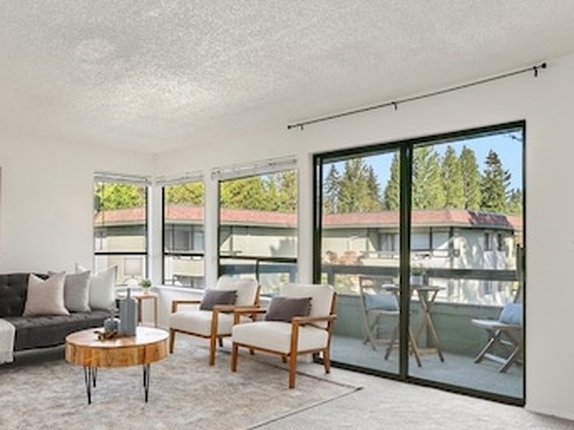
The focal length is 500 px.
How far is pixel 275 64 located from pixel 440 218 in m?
2.02

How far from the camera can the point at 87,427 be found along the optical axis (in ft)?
9.91

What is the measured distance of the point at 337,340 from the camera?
5295mm

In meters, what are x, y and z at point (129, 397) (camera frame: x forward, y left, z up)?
(3.64, 1.23, -1.42)

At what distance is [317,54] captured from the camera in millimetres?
3662

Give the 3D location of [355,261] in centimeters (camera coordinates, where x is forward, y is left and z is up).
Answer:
(520, -65, -48)

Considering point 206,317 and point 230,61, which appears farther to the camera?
point 206,317

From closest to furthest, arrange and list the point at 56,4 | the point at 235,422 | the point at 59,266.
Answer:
the point at 56,4 < the point at 235,422 < the point at 59,266

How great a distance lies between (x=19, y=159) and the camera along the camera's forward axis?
5442 mm

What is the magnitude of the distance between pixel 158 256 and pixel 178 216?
2.20 ft

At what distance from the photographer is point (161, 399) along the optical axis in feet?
12.0

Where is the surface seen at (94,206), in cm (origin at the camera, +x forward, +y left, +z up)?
(625, 256, 11)

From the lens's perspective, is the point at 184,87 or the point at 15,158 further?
the point at 15,158

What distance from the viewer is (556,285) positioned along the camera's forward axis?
3.99 metres

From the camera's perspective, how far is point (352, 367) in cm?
505

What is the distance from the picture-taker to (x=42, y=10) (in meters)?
2.72

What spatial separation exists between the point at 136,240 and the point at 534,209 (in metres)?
4.95

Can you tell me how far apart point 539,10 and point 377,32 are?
2.87 feet

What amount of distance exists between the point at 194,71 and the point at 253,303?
8.69ft

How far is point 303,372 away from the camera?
15.7ft

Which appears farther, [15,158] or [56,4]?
[15,158]

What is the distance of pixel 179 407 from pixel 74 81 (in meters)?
2.73

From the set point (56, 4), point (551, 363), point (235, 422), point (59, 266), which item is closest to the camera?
point (56, 4)
